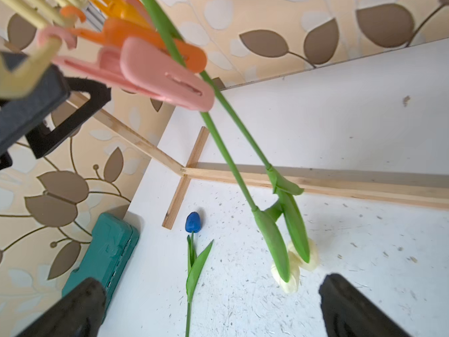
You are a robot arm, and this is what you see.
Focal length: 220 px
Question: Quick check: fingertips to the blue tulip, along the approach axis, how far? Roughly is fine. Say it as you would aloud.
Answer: Twelve inches

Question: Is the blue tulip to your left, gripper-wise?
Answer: Yes

